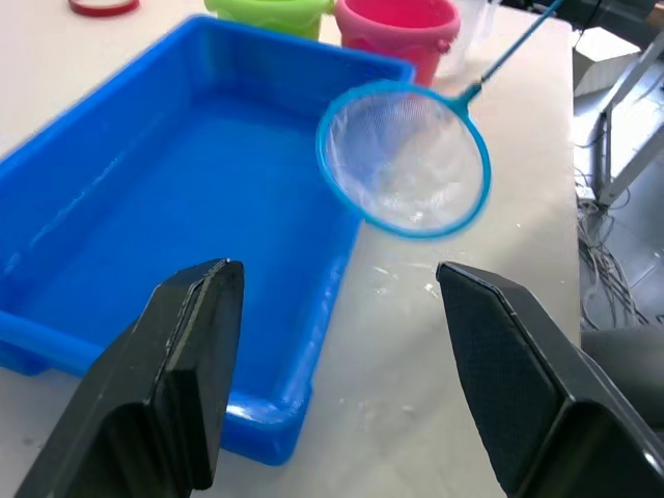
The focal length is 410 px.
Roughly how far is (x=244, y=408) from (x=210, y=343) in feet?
0.33

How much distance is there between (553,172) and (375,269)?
244 millimetres

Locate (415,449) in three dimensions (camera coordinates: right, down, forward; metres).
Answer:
(0.045, 0.105, 0.211)

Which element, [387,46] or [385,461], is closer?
[385,461]

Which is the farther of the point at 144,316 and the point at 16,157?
the point at 16,157

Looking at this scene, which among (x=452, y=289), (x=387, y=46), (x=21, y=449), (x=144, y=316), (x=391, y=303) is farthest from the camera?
(x=387, y=46)

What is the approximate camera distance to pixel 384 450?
0.21 m

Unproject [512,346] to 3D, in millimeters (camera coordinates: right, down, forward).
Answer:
(30, 16, 66)

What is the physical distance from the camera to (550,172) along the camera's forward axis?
39.4cm

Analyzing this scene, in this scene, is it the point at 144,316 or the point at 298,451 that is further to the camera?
the point at 298,451

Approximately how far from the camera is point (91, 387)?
0.181 ft

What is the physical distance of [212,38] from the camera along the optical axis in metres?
0.35

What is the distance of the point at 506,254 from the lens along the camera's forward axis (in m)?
0.31

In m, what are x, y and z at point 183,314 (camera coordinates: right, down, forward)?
(-0.023, 0.011, 0.065)

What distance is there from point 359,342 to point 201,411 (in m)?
0.19

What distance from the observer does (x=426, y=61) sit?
39.6cm

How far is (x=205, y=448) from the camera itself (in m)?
0.06

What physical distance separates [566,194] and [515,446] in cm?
37.6

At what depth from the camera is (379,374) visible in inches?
9.26

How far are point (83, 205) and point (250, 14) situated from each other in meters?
0.24

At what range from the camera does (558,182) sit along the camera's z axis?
1.267 ft

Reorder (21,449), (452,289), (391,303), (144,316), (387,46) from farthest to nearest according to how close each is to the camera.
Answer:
1. (387,46)
2. (391,303)
3. (21,449)
4. (452,289)
5. (144,316)
